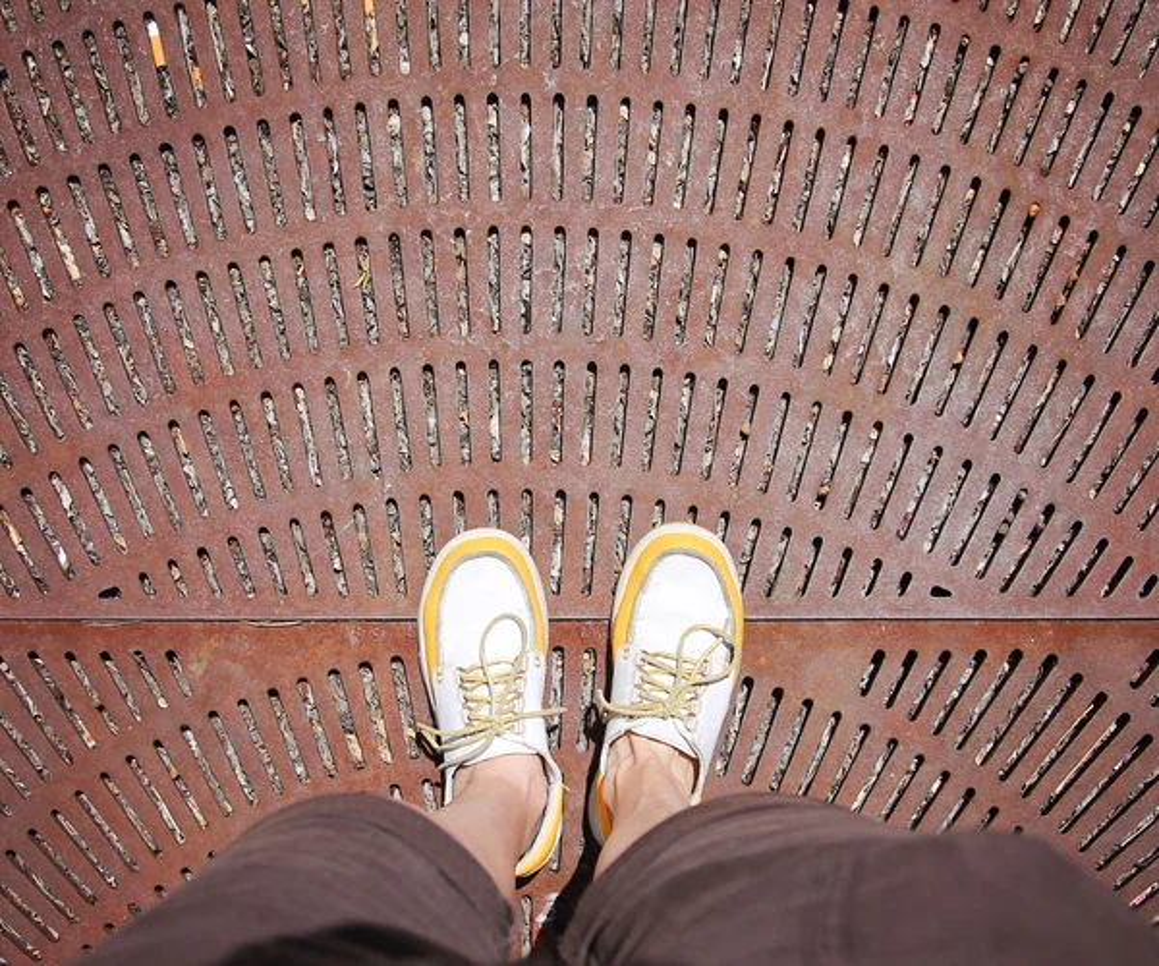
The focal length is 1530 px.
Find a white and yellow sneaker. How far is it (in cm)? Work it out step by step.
Location: (489, 665)
Edge pixels: (466, 534), (524, 874)
Span in the image = √((524 − 466)² + (874 − 534)²) = 345 px
True span ≈ 27.0 cm
Distance = focal length × true span ÷ span in the image = 1530 × 27.0 ÷ 345 = 119.7 cm
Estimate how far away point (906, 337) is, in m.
1.16
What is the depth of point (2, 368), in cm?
115.2
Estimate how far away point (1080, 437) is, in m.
1.16
